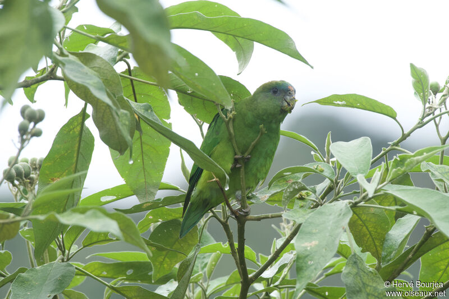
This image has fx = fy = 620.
Q1. Can you estimate how wide the green parrot actually is (millimeters)? Digits only.
A1. 68

Q2. The green parrot, length end to end (millimeters)? Digits only.
A2. 176

